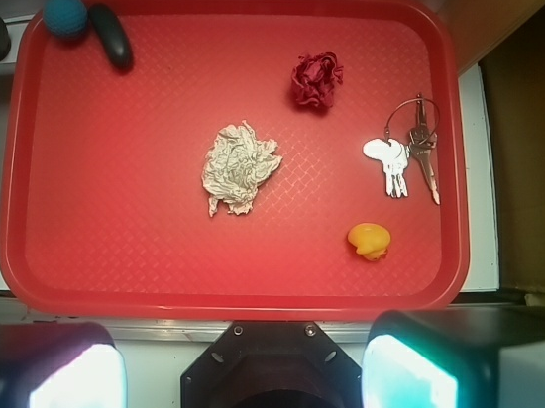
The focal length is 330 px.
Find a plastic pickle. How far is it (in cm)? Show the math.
Location: (111, 36)
Opposite edges: (101, 43), (124, 31)
Span in the image = √((124 - 101)² + (43 - 31)²) = 26 px
Real span ≈ 2.4 cm
Depth = focal length · real span / span in the image = 330 · 2.4 / 26 = 30.5 cm
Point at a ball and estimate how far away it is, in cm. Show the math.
Location: (65, 15)
Opposite edges: (43, 16), (87, 16)
Span in the image = 87 - 43 = 44 px
Real span ≈ 4.1 cm
Depth = focal length · real span / span in the image = 330 · 4.1 / 44 = 30.7 cm
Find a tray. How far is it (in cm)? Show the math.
Location: (229, 301)
Opposite edges: (6, 153), (462, 156)
Span in the image = √((462 - 6)² + (156 - 153)²) = 456 px
Real span ≈ 41.8 cm
Depth = focal length · real span / span in the image = 330 · 41.8 / 456 = 30.2 cm
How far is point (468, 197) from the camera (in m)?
0.305
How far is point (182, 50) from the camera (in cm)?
31.0
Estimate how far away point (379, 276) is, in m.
0.290
